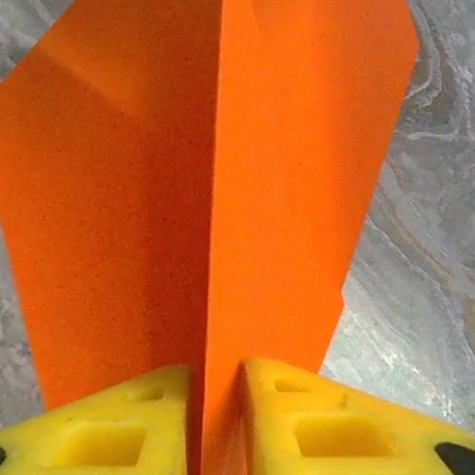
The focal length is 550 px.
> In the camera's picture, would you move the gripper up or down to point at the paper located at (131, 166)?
up
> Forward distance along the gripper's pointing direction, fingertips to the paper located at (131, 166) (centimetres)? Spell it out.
five centimetres
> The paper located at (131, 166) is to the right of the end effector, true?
no
